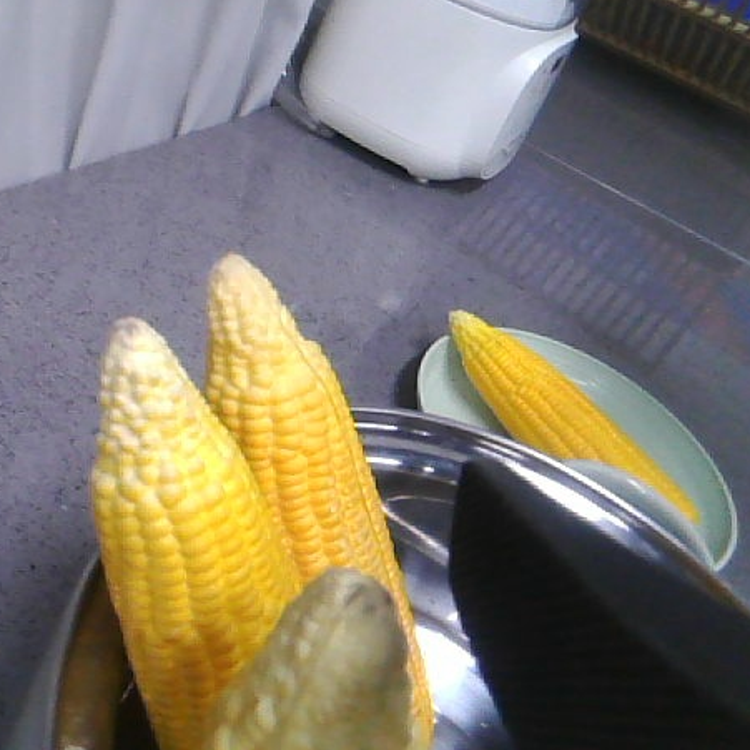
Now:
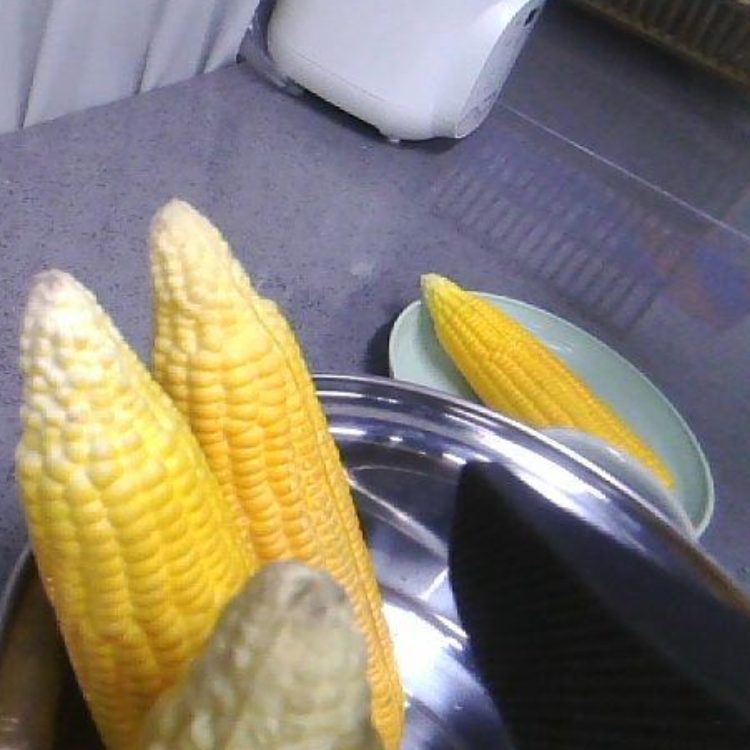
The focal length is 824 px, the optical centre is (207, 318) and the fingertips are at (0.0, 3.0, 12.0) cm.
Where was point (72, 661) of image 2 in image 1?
[132, 663]
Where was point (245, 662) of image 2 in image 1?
[306, 653]
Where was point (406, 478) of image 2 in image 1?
[436, 506]
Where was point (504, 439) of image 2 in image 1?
[530, 470]
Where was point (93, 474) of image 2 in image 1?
[162, 495]
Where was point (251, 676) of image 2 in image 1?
[311, 665]
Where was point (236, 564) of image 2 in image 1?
[283, 579]
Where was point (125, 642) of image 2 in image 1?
[184, 645]
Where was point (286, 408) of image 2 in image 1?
[328, 439]
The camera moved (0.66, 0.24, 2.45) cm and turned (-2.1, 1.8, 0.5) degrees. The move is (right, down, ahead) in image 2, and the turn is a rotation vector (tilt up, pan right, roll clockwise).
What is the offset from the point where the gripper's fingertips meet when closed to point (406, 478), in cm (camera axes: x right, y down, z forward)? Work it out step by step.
Match in image 1: (436, 506)
Lens distortion: small
With the camera's turn undone = (436, 506) rotated by (2.1, -1.8, -0.5) degrees = (408, 471)
Shift in y = 471 - 478 = -7 px, too small to triangulate
Depth ~ 29.1 cm
Right of the camera = (x - centre x) * depth / focal length = (406 - 207) * 29.1 / 824 = 7.0 cm
Down from the camera = (y - centre y) * depth / focal length = (478 - 318) * 29.1 / 824 = 5.7 cm
Offset = (right, down, depth) - fingertips = (7.0, 5.7, 29.1) - (0.0, 3.0, 12.0) = (7.0, 2.7, 17.1) cm
Is that point where the fingertips would close? no
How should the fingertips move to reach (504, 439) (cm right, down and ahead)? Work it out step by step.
Match in image 1: (530, 470)
Lens distortion: small
With the camera's turn undone = (530, 470) rotated by (2.1, -1.8, -0.5) degrees = (500, 435)
Shift in x = 500 - 504 = -4 px, too small to triangulate
Depth ~ 28.8 cm
Right of the camera = (x - centre x) * depth / focal length = (504 - 207) * 28.8 / 824 = 10.4 cm
Down from the camera = (y - centre y) * depth / focal length = (439 - 318) * 28.8 / 824 = 4.2 cm
Offset = (right, down, depth) - fingertips = (10.4, 4.2, 28.8) - (0.0, 3.0, 12.0) = (10.4, 1.2, 16.8) cm
Is that point where the fingertips would close? no
